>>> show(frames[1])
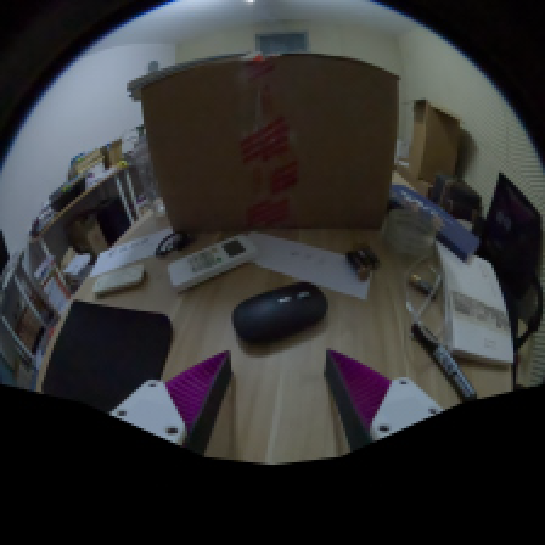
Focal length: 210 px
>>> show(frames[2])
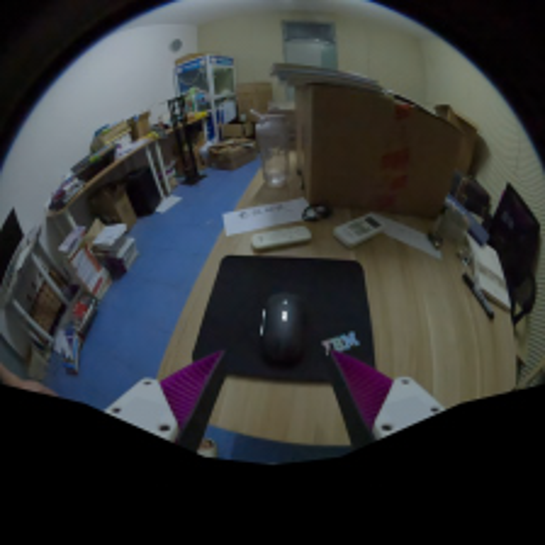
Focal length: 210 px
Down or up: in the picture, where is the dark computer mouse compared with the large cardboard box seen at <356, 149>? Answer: down
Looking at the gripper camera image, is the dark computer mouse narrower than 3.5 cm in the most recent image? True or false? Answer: false
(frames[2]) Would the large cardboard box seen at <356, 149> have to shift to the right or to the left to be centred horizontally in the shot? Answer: left
